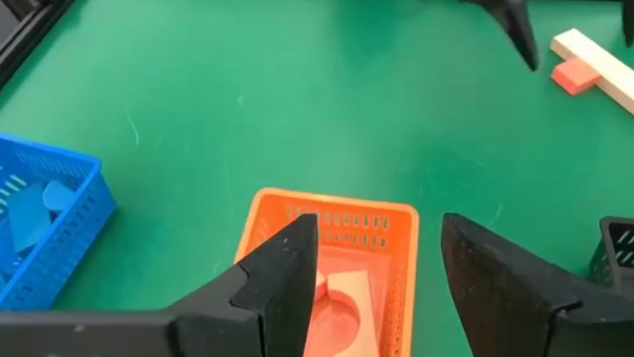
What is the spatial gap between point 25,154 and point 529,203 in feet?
1.359

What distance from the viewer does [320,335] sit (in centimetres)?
27.4

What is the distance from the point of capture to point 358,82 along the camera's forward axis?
15.69 inches

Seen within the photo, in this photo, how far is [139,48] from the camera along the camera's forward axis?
45.8 centimetres

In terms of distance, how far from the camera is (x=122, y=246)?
0.330m

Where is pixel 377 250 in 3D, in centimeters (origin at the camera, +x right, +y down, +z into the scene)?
(4.7, 5.5, 29.8)

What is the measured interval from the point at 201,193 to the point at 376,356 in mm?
200

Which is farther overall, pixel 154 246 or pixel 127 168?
pixel 127 168

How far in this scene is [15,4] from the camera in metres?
0.502

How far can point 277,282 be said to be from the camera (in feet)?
0.221

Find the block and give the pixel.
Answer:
[573,76]

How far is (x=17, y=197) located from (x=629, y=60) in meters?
0.593

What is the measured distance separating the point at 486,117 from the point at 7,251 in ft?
1.408

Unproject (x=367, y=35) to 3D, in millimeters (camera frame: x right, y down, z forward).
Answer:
(57, -162, 435)

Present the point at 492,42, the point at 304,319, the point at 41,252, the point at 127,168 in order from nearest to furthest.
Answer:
the point at 304,319 < the point at 41,252 < the point at 127,168 < the point at 492,42

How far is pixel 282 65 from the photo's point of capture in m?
0.421

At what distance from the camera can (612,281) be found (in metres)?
0.230

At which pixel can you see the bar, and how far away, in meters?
[612, 72], 0.352 meters

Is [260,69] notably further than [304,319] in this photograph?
Yes
